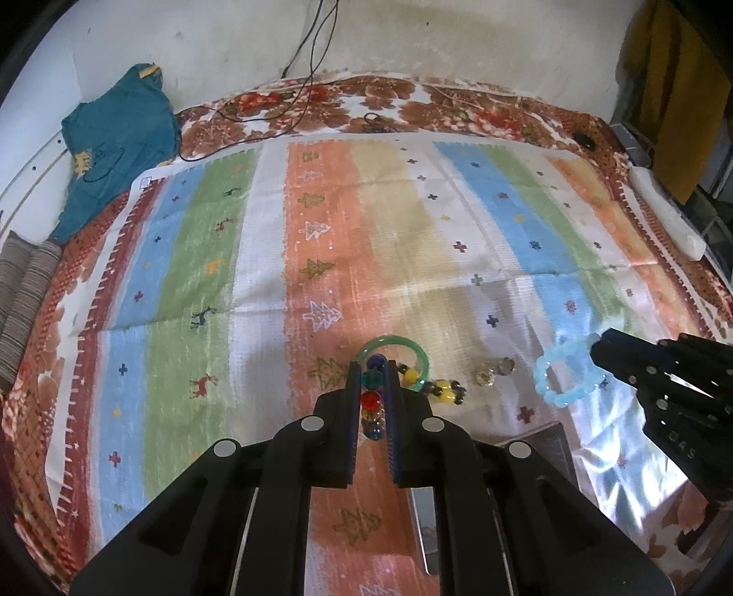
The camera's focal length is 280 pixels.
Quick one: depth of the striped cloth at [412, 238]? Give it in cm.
37.1 cm
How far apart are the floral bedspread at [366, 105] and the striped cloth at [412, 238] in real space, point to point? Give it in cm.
50.3 cm
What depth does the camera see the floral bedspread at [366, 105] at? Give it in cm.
61.3 cm
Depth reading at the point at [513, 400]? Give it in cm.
25.8 cm
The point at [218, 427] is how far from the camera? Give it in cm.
22.5 cm
